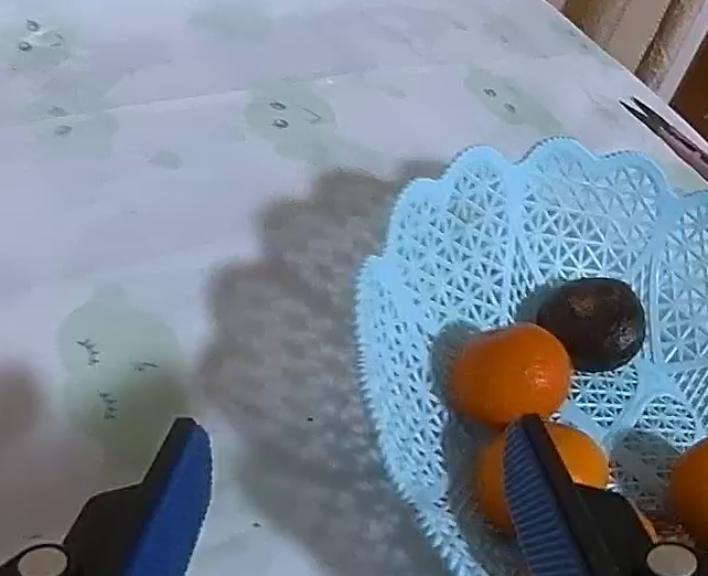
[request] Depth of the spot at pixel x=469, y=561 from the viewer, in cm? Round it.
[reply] Roughly 14 centimeters
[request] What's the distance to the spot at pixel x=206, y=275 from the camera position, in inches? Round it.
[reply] Roughly 10 inches
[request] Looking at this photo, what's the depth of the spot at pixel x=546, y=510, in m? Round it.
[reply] Roughly 0.09 meters
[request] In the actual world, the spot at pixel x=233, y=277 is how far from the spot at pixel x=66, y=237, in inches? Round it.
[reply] Roughly 3 inches
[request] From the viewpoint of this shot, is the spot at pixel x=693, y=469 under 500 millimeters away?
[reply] Yes
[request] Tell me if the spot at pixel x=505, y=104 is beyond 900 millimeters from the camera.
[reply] No
